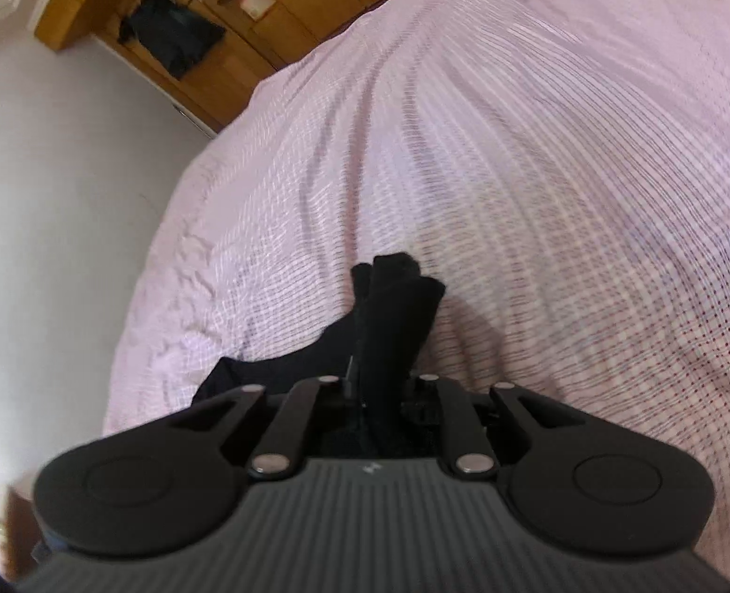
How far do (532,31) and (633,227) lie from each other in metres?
0.346

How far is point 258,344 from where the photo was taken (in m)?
0.385

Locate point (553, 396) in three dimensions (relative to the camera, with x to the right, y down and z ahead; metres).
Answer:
(0.112, 0.060, 0.181)

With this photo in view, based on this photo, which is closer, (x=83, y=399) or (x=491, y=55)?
(x=491, y=55)

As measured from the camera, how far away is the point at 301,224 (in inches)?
17.08

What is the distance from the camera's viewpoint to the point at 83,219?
195.6 cm

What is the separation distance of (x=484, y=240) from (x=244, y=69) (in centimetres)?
358.1

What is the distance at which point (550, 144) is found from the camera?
251 millimetres

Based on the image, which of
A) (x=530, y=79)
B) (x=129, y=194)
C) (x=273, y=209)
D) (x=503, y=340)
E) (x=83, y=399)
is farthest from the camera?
(x=129, y=194)

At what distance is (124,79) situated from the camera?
2513mm

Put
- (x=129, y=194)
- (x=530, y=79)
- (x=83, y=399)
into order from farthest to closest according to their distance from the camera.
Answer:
(x=129, y=194), (x=83, y=399), (x=530, y=79)

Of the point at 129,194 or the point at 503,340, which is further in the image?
the point at 129,194

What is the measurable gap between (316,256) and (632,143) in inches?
13.11

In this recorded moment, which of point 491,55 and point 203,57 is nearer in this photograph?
point 491,55

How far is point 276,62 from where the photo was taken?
102.54 inches

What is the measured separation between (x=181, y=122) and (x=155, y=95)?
0.479 metres

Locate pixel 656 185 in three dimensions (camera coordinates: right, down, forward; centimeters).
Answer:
(20.9, -8.1, 17.8)

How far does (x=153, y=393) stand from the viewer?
543 mm

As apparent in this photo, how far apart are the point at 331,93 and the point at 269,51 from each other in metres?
2.778

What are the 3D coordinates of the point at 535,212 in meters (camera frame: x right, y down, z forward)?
(0.129, -0.064, 0.239)

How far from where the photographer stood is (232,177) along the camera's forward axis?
0.752m

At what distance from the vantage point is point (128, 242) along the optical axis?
2.274 meters

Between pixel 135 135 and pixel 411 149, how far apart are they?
340.0 centimetres
